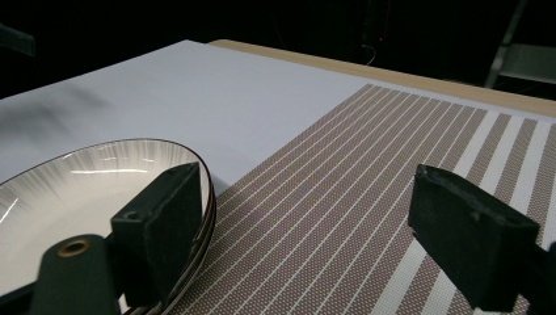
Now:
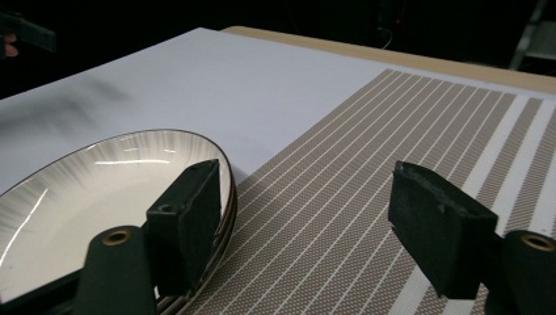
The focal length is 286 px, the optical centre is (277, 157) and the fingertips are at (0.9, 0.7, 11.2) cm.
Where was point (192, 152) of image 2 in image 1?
[172, 162]
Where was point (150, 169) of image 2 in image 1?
[128, 179]
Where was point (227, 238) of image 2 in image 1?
[205, 247]
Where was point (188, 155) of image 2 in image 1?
[168, 164]
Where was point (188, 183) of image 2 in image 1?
[161, 187]
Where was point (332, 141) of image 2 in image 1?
[315, 151]
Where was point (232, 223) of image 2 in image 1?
[210, 234]
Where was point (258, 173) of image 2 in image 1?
[240, 184]
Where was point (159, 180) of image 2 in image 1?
[138, 190]
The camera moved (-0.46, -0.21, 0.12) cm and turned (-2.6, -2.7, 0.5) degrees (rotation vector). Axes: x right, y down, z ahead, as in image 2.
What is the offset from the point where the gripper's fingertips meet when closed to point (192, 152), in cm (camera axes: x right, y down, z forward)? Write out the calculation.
In image 1: (172, 162)
Lens distortion: small
Corrected for the turn = (172, 162) rotated by (2.6, 2.7, -0.5) degrees = (187, 150)
Parallax in x = 187 - 192 = -5 px, too small to triangulate
Depth by eye ≈ 24.6 cm
Right of the camera = (x - centre x) · depth / focal length = (192 - 277) · 24.6 / 286 = -7.3 cm
Down from the camera = (y - centre y) · depth / focal length = (152 - 157) · 24.6 / 286 = -0.4 cm
From the fingertips = (right, down, depth) - fingertips = (-7.3, -0.4, 24.6) - (0.9, 0.7, 11.2) = (-8.2, -1.1, 13.4) cm
Between the fingers? no
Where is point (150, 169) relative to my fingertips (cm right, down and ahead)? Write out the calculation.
In image 1: (128, 179)
Lens distortion: small
Corrected for the turn = (128, 179) rotated by (2.6, 2.7, -0.5) degrees = (145, 167)
Parallax in x = 145 - 150 = -5 px, too small to triangulate
Depth by eye ≈ 25.7 cm
Right of the camera = (x - centre x) · depth / focal length = (150 - 277) · 25.7 / 286 = -11.4 cm
Down from the camera = (y - centre y) · depth / focal length = (169 - 157) · 25.7 / 286 = 1.1 cm
From the fingertips = (right, down, depth) - fingertips = (-11.4, 1.1, 25.7) - (0.9, 0.7, 11.2) = (-12.3, 0.4, 14.5) cm
Between the fingers? no
